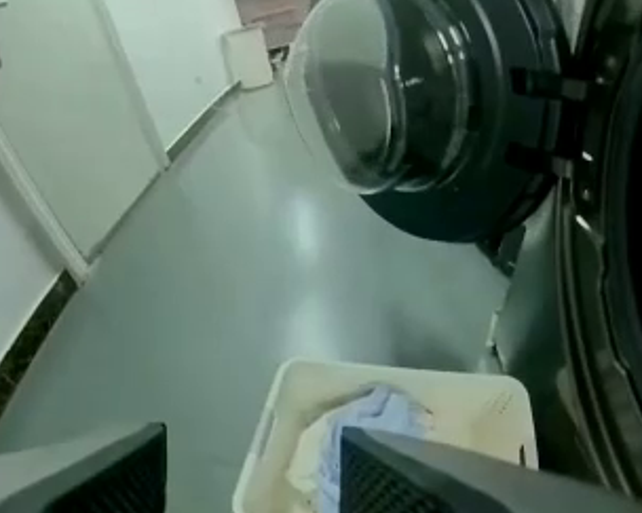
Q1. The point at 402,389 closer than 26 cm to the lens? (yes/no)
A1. no

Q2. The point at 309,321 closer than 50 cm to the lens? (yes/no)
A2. no

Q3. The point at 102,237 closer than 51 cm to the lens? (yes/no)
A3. no

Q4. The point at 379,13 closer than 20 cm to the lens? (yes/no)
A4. no

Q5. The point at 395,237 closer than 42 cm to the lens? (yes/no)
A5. no

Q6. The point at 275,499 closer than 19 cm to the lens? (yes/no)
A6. no

